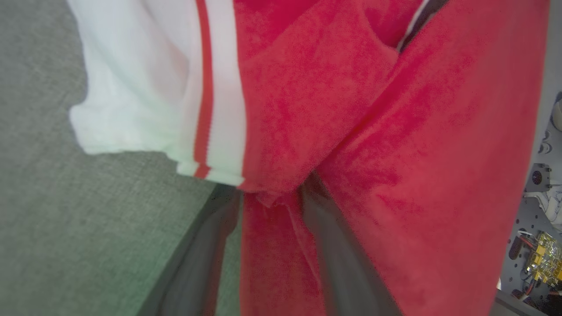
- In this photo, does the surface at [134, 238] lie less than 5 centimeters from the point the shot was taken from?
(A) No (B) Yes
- A
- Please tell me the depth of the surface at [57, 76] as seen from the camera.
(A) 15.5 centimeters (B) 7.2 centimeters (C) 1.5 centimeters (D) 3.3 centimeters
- B
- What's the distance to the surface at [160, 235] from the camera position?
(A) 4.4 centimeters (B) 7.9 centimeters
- B
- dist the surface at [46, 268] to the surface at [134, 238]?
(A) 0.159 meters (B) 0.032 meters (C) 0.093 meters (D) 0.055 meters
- B
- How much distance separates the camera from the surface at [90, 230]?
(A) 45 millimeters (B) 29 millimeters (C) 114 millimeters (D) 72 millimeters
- D
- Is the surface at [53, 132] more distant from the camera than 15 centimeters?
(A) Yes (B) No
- B
